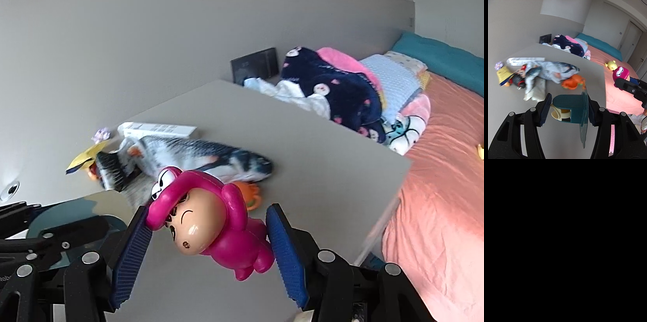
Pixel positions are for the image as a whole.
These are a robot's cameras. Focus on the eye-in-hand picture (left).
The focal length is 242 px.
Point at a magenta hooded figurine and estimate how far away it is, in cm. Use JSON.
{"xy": [208, 227], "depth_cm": 10.0}
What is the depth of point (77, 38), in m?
0.375
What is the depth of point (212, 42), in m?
0.542
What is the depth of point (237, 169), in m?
0.262
